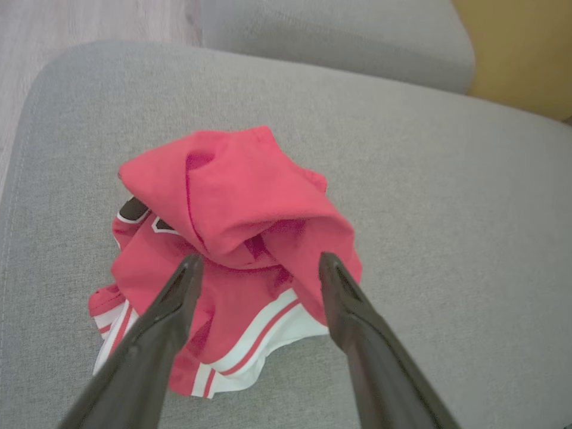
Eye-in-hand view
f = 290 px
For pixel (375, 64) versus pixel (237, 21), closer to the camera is pixel (237, 21).
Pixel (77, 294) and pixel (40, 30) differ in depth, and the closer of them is pixel (77, 294).
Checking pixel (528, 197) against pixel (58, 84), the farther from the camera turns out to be pixel (528, 197).
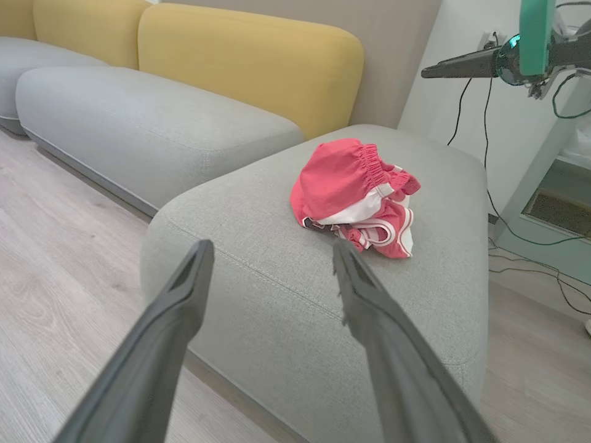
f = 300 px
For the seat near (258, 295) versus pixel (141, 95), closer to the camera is the seat near (258, 295).
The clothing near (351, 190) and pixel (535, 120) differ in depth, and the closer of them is the clothing near (351, 190).
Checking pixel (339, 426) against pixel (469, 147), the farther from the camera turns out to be pixel (469, 147).
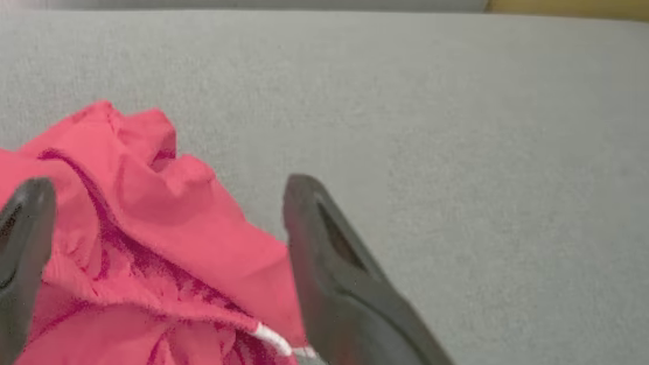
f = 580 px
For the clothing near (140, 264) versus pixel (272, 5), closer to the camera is the clothing near (140, 264).
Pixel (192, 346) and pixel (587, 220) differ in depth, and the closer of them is pixel (192, 346).
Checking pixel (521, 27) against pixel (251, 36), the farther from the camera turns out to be pixel (521, 27).
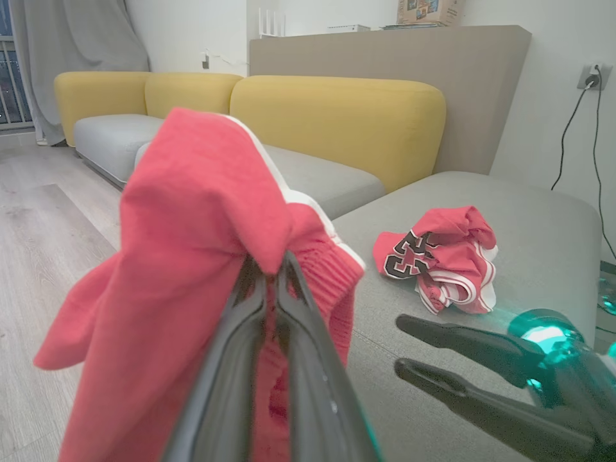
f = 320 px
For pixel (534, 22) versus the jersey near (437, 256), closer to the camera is the jersey near (437, 256).
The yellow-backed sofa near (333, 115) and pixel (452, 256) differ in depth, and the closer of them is pixel (452, 256).
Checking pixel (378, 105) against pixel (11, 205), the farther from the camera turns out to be pixel (11, 205).
